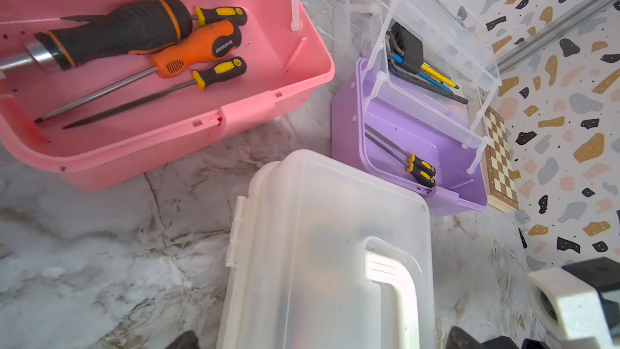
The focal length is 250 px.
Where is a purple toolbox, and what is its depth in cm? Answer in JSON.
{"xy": [450, 165], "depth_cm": 45.3}
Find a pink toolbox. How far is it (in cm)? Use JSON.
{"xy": [102, 153], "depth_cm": 15.0}
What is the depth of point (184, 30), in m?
0.24
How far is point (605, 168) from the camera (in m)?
0.54
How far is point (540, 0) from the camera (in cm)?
53.5
